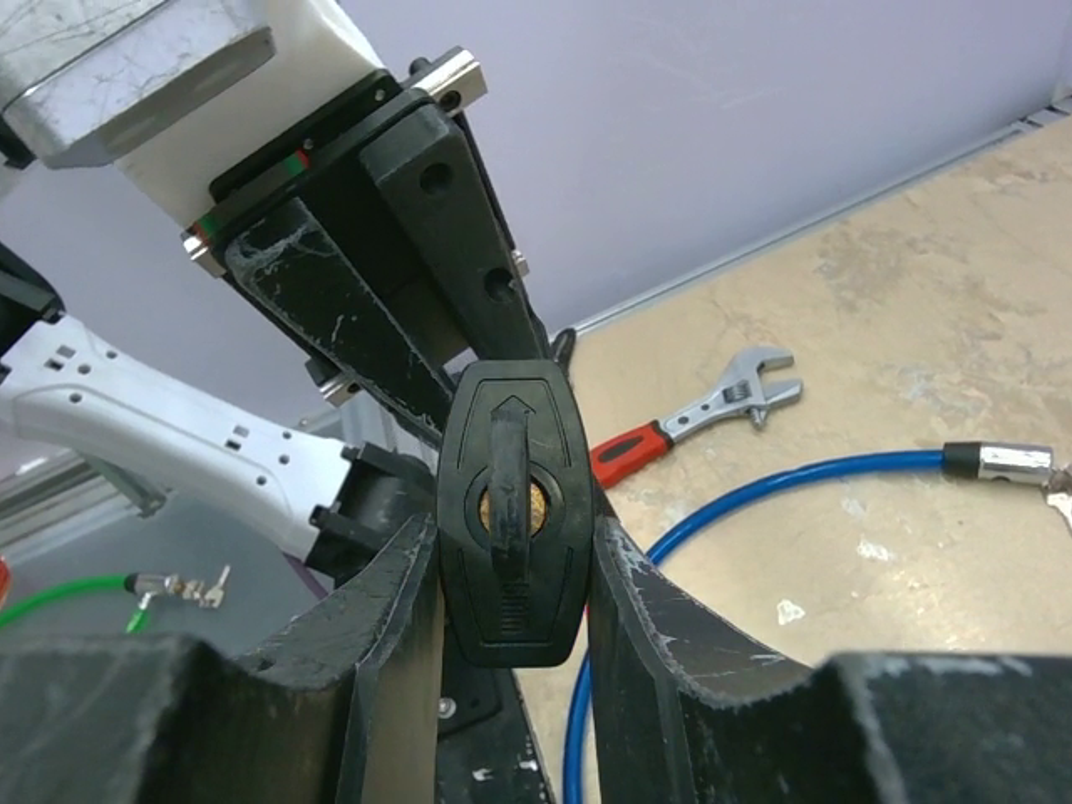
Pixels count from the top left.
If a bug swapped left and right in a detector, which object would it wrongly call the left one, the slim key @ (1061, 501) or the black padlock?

the slim key

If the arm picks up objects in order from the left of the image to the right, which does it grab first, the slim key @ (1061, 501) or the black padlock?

the black padlock

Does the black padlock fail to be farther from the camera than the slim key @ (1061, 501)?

yes

